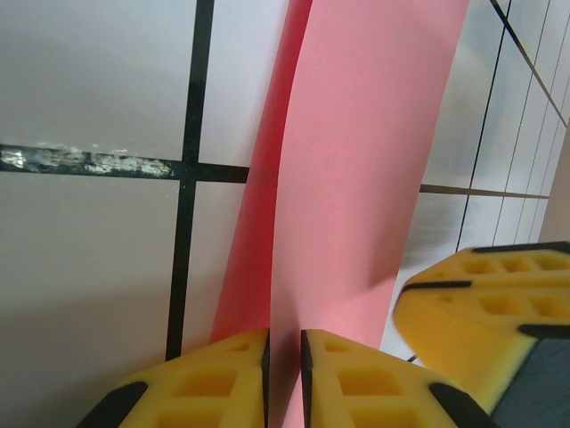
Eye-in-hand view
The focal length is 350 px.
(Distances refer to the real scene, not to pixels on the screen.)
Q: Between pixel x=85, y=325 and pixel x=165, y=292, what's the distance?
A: About 1.6 centimeters.
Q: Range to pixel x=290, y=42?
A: About 8.7 centimeters.
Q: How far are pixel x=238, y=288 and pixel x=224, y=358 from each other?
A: About 2.0 centimeters.
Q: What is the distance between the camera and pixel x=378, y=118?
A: About 12.0 centimeters.
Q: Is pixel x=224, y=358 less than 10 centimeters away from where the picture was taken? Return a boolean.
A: True
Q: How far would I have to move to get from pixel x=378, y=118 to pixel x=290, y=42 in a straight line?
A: About 4.6 centimeters.
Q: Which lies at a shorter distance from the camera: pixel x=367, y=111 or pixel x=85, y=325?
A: Pixel x=85, y=325.
